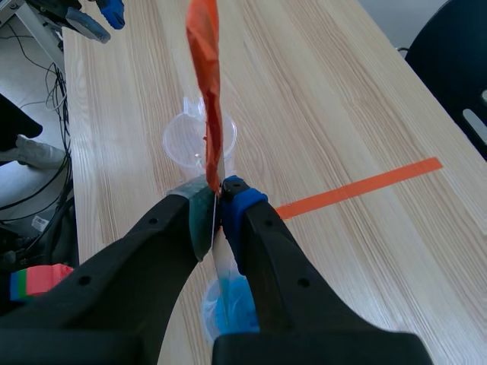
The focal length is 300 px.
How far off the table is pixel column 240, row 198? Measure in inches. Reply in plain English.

Measured up from the table, pixel column 240, row 198 is at 12.2 inches.

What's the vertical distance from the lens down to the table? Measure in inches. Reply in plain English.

The camera is 15.9 inches above the table.

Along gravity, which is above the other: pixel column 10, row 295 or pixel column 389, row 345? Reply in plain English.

Of pixel column 10, row 295 and pixel column 389, row 345, pixel column 389, row 345 is higher.

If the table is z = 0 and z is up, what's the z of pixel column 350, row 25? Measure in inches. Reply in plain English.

Pixel column 350, row 25 is 0.0 inches above the table.

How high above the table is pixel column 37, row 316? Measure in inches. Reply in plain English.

Measured up from the table, pixel column 37, row 316 is at 13.6 inches.

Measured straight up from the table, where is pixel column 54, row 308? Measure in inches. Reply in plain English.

Relative to the table, the height of pixel column 54, row 308 is 13.6 inches.

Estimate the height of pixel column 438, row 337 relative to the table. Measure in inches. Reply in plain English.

Relative to the table, the height of pixel column 438, row 337 is 0.0 inches.

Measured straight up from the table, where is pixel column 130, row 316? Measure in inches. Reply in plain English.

Measured up from the table, pixel column 130, row 316 is at 12.9 inches.

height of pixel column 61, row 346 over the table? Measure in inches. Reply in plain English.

Measured up from the table, pixel column 61, row 346 is at 14.0 inches.

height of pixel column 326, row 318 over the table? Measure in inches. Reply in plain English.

Relative to the table, the height of pixel column 326, row 318 is 13.3 inches.

